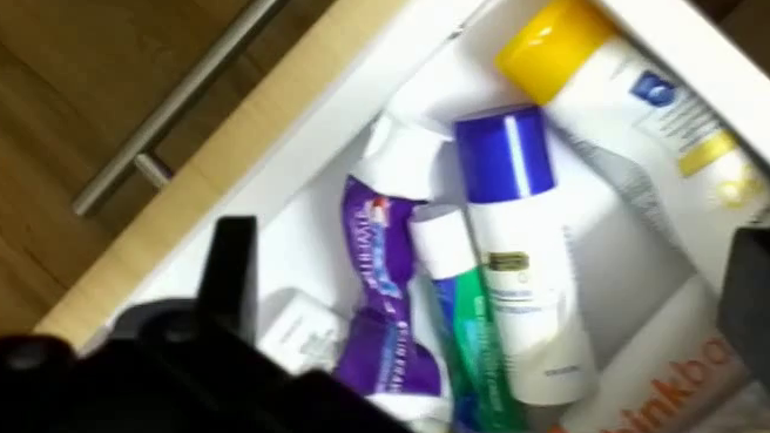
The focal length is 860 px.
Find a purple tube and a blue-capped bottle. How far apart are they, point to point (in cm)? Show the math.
Purple tube: pixel (387, 288), depth ≈ 37.2 cm
Blue-capped bottle: pixel (522, 277), depth ≈ 35.0 cm
Gap in the image plane ≈ 5.4 cm
Depth gap = 37.2 − 35.0 = 2.2 cm
Straight-line distance = √(gap in the image plane² + depth gap²) = √(5.4² + 2.2²) = 5.8 cm
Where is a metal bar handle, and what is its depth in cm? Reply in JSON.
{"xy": [251, 25], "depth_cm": 33.3}
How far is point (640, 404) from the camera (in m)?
0.364
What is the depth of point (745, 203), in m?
0.319
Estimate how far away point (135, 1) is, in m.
1.194
